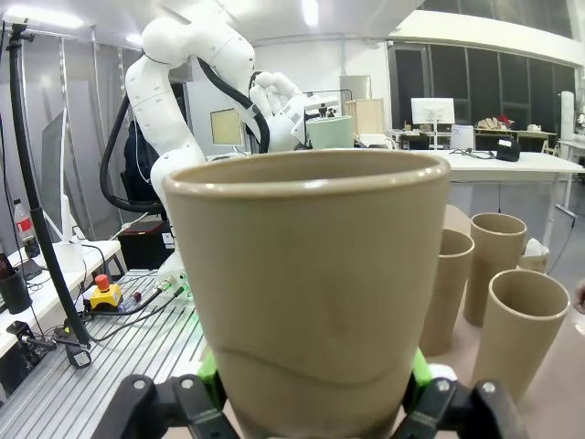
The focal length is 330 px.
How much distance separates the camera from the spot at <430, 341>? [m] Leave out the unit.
0.389
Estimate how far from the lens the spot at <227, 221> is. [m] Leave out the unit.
0.061
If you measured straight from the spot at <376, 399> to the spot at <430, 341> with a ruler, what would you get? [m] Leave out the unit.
0.361
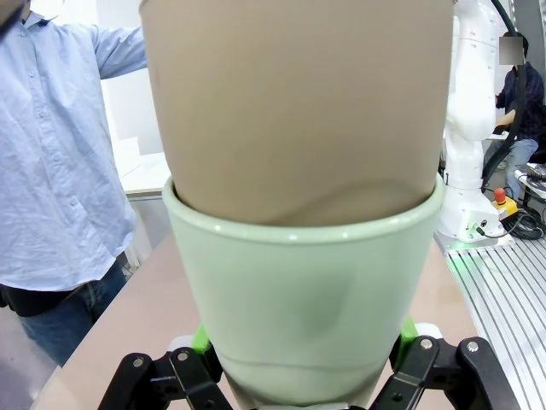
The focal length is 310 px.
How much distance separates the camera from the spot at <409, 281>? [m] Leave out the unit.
0.071
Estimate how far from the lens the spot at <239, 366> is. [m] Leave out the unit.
0.087
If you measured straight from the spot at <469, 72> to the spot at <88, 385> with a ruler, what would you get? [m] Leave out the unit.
0.971
